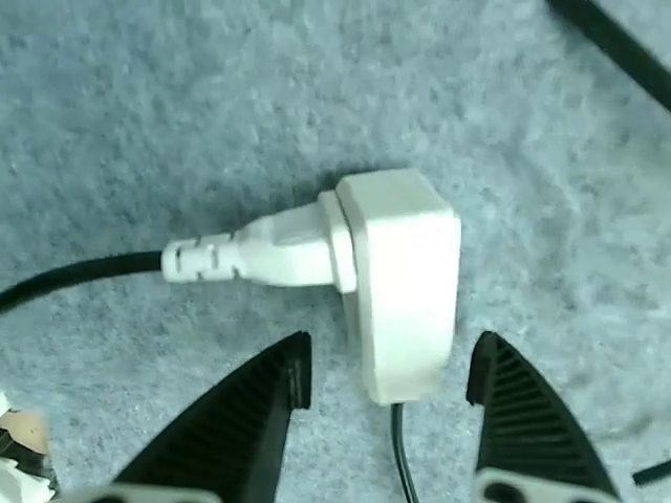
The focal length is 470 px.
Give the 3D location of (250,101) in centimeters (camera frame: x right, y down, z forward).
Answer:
(-2.3, -3.6, 11.2)

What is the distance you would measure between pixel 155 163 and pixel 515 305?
0.10 metres

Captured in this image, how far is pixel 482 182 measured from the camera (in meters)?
0.11

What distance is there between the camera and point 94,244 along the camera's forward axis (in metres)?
0.14

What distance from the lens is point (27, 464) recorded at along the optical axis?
0.649 feet

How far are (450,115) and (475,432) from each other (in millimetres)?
100

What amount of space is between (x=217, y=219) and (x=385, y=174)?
4.9cm

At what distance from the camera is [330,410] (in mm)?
155

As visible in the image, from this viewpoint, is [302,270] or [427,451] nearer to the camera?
[302,270]

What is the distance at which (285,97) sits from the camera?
0.11 meters

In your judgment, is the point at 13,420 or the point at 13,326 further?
the point at 13,420

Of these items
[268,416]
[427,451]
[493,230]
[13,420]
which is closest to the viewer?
[268,416]

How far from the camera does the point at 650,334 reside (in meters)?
0.12

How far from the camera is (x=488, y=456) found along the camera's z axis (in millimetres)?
83

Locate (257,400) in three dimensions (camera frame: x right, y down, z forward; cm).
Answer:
(-1.8, 3.0, 9.6)

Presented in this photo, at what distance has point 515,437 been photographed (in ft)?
0.28

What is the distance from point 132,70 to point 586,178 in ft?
0.36

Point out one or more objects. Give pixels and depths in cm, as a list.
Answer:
- white two-prong plug [274, 253]: 10.1 cm
- white outlet socket block [404, 277]: 9.5 cm
